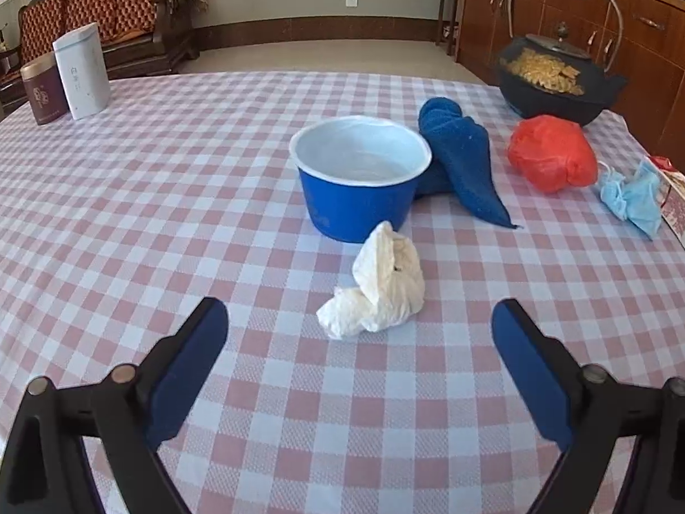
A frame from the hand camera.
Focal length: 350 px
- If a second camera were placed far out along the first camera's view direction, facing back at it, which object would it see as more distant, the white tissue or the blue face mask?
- the white tissue
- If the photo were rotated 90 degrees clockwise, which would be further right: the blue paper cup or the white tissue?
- the blue paper cup
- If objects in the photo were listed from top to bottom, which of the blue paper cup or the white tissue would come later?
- the white tissue
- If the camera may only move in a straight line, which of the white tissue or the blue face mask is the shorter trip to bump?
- the white tissue
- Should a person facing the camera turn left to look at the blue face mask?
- yes
